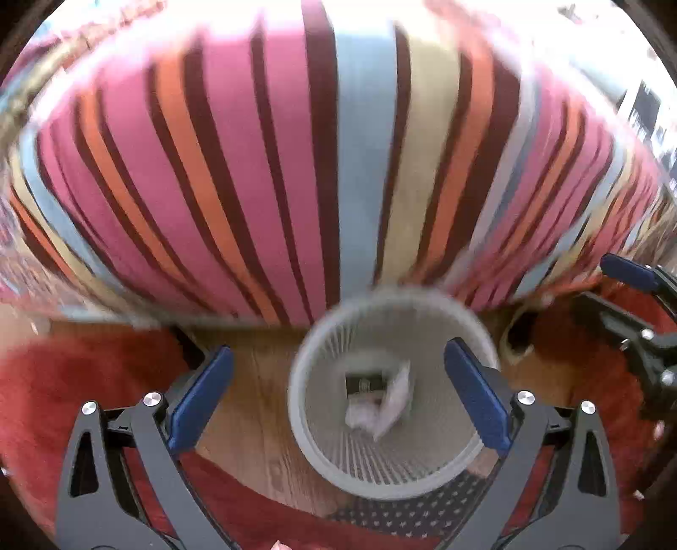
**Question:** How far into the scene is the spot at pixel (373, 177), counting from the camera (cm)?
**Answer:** 15.7

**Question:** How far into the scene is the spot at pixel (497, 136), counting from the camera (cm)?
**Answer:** 12.8

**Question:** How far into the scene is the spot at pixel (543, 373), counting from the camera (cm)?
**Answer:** 46.8

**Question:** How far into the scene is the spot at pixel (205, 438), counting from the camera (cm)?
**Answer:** 39.4

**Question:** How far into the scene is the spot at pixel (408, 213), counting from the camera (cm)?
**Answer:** 18.5

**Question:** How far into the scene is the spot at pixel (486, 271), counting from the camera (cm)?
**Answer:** 27.0

